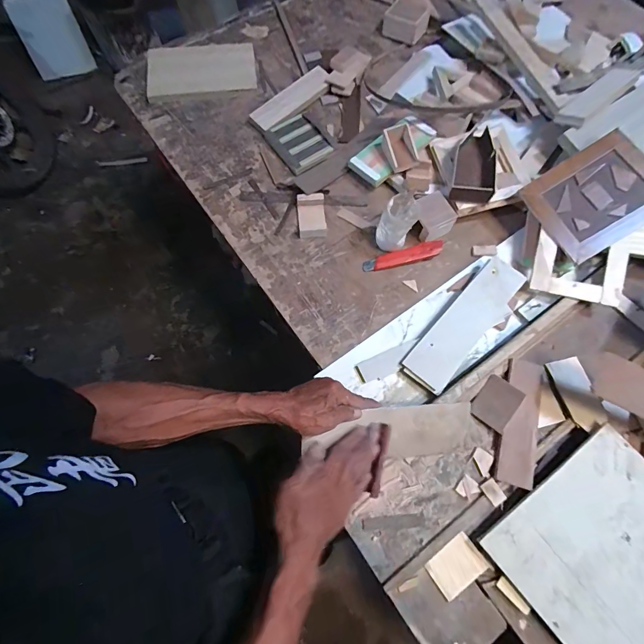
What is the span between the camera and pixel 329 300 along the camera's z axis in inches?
24.37

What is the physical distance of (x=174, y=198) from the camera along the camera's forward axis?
5.357ft

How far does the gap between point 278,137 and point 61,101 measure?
1.51 meters

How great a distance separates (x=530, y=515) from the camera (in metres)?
0.48

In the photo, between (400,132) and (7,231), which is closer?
(400,132)

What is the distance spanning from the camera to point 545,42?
2.516 feet

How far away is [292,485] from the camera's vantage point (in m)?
0.40

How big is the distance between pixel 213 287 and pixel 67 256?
628 mm

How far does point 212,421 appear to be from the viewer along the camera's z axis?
407 millimetres

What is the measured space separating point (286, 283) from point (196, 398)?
292 millimetres

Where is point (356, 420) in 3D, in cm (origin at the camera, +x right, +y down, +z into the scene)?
(4.8, 13.6, 47.8)

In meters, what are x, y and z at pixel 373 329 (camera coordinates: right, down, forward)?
(0.089, 0.013, 0.600)

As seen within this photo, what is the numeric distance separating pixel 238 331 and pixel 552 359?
1070 mm

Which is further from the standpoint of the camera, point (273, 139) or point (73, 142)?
point (73, 142)

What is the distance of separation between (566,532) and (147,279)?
60.21 inches

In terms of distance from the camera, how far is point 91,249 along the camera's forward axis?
1.50 metres

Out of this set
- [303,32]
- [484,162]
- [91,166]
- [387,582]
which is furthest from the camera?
[91,166]

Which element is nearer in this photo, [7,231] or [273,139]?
[273,139]

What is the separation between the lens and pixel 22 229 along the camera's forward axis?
1.46 metres

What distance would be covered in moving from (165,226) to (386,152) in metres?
1.28

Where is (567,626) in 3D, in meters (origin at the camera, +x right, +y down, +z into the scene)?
(0.315, 0.391, 0.445)

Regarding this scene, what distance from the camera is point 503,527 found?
18.79 inches

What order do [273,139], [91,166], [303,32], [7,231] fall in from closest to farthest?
1. [273,139]
2. [303,32]
3. [7,231]
4. [91,166]
